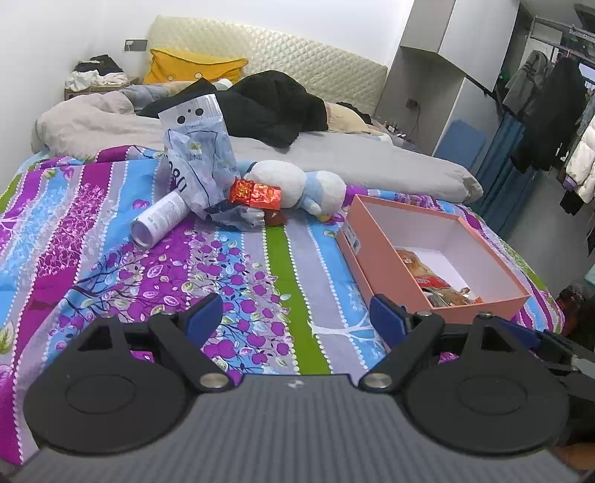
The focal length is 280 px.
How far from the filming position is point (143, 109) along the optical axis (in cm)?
81.9

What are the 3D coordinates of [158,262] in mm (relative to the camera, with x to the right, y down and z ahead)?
(-228, 48, 417)

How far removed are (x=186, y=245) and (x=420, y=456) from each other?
0.489 metres

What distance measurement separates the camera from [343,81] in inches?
75.07

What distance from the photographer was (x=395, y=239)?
65.6cm

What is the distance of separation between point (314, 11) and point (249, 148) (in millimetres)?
1624

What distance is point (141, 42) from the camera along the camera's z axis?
1408mm

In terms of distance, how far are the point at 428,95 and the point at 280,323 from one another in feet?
7.914

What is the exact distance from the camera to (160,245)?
0.451 meters

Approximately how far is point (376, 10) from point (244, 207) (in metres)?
2.193

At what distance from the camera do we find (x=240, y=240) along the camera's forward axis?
526mm

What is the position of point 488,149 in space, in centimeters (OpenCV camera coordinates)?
(187.4, -82.2, 217.3)

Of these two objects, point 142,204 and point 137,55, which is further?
point 137,55

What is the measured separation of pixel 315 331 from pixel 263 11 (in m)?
2.074

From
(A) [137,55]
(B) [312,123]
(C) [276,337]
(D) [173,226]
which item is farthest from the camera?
(A) [137,55]

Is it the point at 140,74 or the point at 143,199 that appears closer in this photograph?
the point at 143,199

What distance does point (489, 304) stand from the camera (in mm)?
363

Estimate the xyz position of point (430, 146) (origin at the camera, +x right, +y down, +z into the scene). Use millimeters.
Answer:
(1112, -724, 2058)

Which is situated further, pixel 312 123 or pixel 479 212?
pixel 479 212

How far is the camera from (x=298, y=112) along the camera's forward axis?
99.8 cm

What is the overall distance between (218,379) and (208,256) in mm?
429

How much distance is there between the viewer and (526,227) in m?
1.959

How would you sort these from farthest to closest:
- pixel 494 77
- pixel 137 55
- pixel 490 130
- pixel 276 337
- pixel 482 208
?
pixel 482 208 → pixel 490 130 → pixel 494 77 → pixel 137 55 → pixel 276 337
